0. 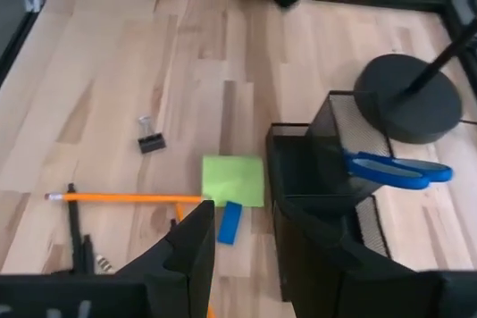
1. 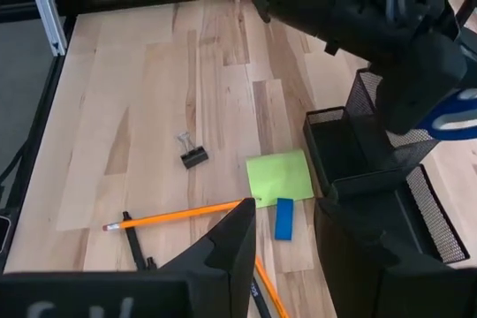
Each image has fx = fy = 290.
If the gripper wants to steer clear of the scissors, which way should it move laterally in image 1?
left
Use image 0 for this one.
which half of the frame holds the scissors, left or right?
right
